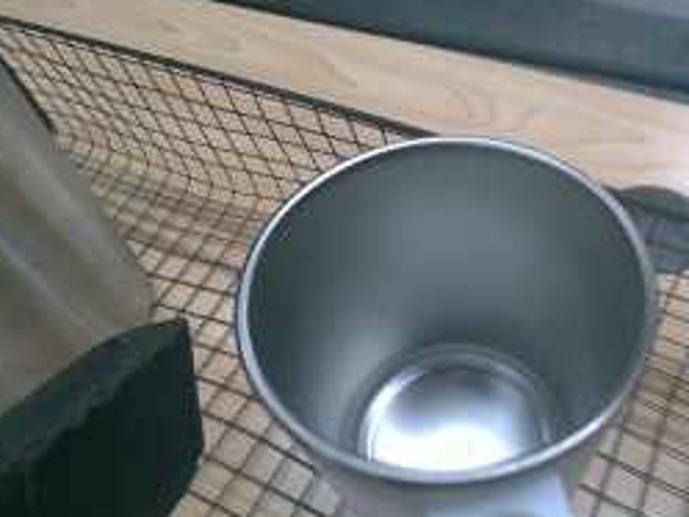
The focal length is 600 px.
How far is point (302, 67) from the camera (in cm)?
34.5
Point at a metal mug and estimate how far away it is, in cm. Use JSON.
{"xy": [444, 316], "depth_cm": 18.6}
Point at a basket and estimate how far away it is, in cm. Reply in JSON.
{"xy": [195, 147], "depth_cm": 31.3}
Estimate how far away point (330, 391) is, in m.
0.168
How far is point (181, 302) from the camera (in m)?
0.255
